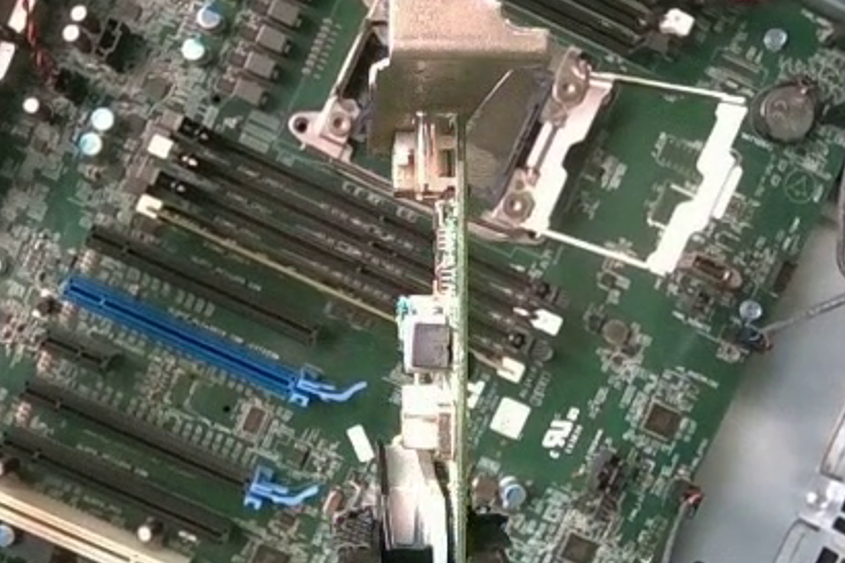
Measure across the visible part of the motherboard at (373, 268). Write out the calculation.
Actual size ≈ 28.9 cm
Edges: (7, 119), (725, 412)
Size in the image = √((725 − 7)² + (412 − 119)²) = 775 px
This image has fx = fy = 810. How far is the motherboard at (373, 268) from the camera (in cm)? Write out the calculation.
Depth = focal length × actual size / size in the image = 810 × 28.9 / 775 = 30.2 cm
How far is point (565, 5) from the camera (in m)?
0.295
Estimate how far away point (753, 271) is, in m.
0.306
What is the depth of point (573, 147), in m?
0.291
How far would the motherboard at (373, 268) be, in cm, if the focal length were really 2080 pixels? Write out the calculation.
Depth = focal length × actual size / size in the image = 2080 × 28.9 / 775 = 77.6 cm
